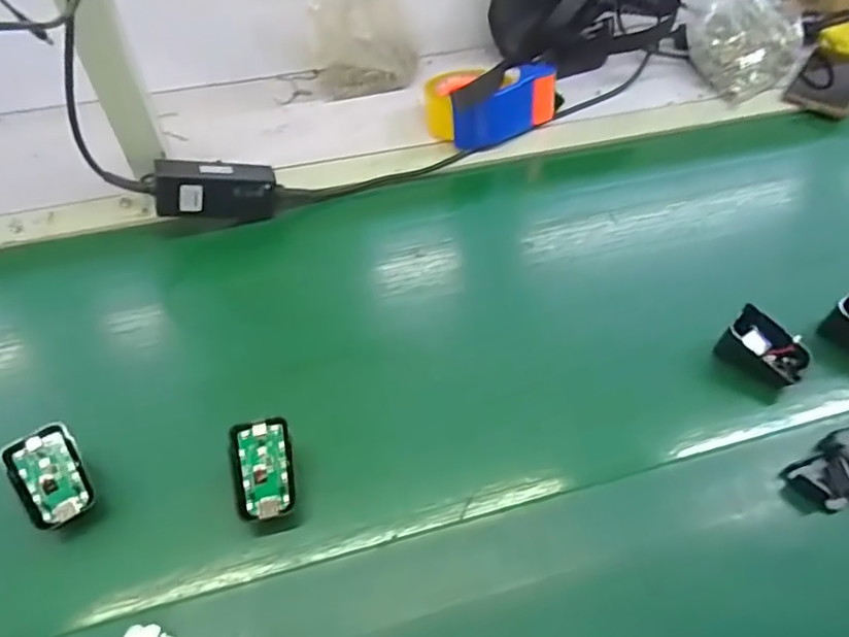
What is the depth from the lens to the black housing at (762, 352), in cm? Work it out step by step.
Edge pixels: (727, 327), (801, 379)
Physical span parallel to the image plane ≈ 7.5 cm
Span in pixels = sqrt((801 - 727)^2 + (379 - 327)^2) = 90 px
Focal length ≈ 580 px
Depth = focal length * physical span / span in pixels = 580 * 7.5 / 90 = 48.3 cm
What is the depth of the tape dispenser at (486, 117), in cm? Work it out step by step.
Edge pixels: (425, 113), (556, 100)
Physical span parallel to the image plane ≈ 16.3 cm
Span in pixels = sqrt((556 - 425)^2 + (113 - 100)^2) = 132 px
Depth = focal length * physical span / span in pixels = 580 * 16.3 / 132 = 71.6 cm
